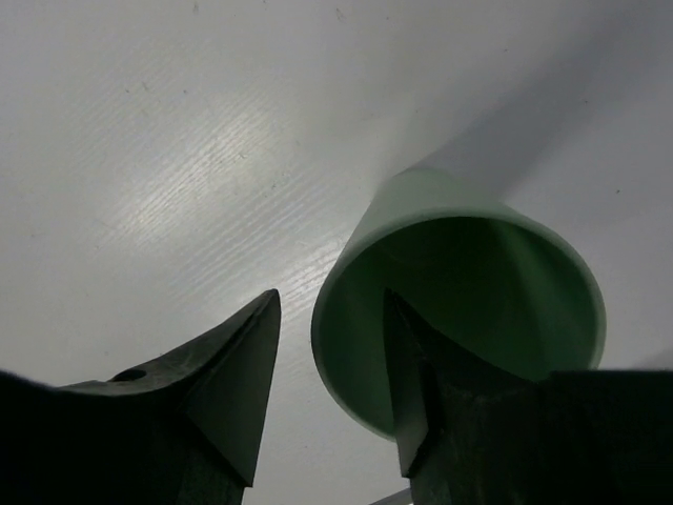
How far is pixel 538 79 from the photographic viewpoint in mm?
210

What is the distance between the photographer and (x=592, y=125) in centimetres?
21.6

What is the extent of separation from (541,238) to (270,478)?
0.302 meters

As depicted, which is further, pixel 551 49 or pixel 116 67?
pixel 116 67

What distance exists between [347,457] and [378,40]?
0.288 meters

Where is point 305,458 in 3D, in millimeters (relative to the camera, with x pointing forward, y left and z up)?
(322, 31, -163)

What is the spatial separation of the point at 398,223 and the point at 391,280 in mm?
126

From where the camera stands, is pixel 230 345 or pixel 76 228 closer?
pixel 230 345

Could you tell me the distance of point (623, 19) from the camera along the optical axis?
19.7cm

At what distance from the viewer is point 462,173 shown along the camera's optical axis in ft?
0.756

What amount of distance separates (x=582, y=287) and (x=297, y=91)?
0.170 meters

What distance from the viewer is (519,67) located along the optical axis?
0.209 m

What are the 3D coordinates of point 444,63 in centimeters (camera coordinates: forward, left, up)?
(21.1, -5.1, 9.6)

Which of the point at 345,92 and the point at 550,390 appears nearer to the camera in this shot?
the point at 550,390

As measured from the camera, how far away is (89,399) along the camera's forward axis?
4.3 centimetres

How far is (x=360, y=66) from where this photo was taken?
0.215 metres

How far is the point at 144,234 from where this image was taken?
0.263 meters
